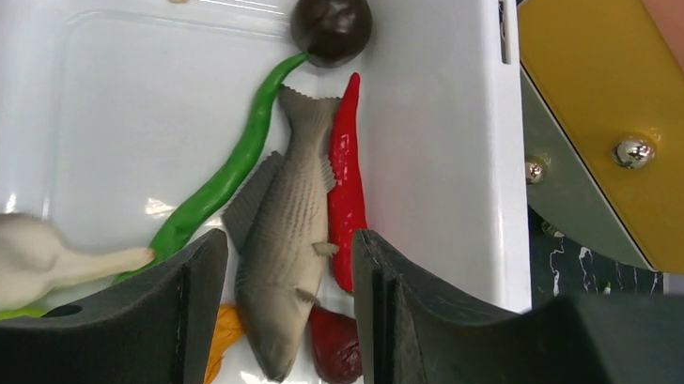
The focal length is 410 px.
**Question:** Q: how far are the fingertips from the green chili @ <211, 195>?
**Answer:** 15.1 centimeters

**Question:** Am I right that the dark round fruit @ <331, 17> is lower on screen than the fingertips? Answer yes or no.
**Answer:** no

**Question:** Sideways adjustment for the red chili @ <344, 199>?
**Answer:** right 3.6 centimeters

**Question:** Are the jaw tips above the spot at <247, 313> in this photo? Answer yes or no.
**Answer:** yes

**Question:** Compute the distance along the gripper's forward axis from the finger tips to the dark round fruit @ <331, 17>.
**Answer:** 20.1 centimeters

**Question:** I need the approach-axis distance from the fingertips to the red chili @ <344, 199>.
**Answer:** 11.1 centimeters

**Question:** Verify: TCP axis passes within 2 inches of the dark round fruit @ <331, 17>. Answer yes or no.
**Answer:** yes

